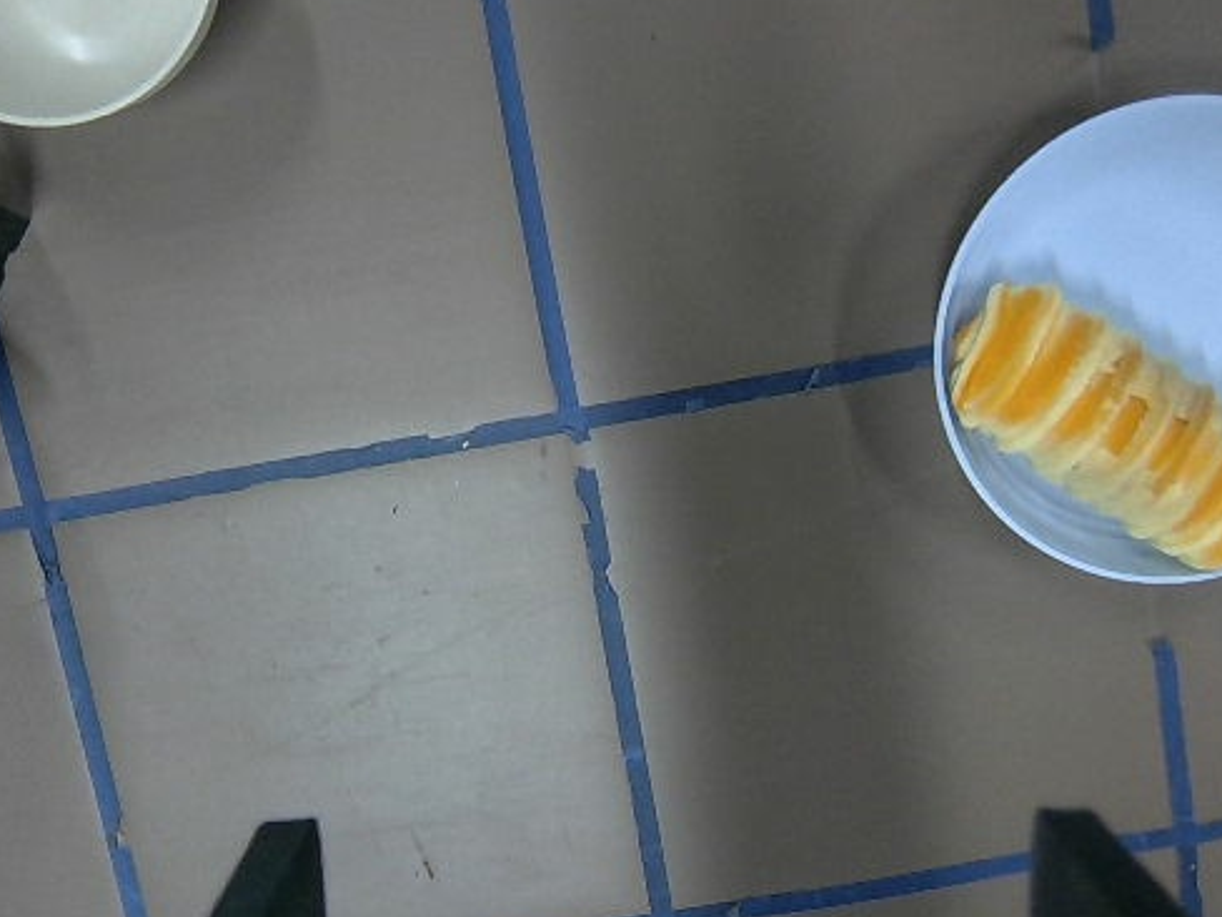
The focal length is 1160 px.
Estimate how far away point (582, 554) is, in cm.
51.3
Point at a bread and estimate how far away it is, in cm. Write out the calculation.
Location: (1052, 382)
Edges: (1077, 496), (1165, 361)
Size in the image = √((1165 − 1077)² + (496 − 361)²) = 161 px
Physical size ≈ 6.3 cm
Distance = focal length × physical size ÷ size in the image = 1160 × 6.3 ÷ 161 = 45.4 cm
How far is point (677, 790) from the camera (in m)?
0.53
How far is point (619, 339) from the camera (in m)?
0.50
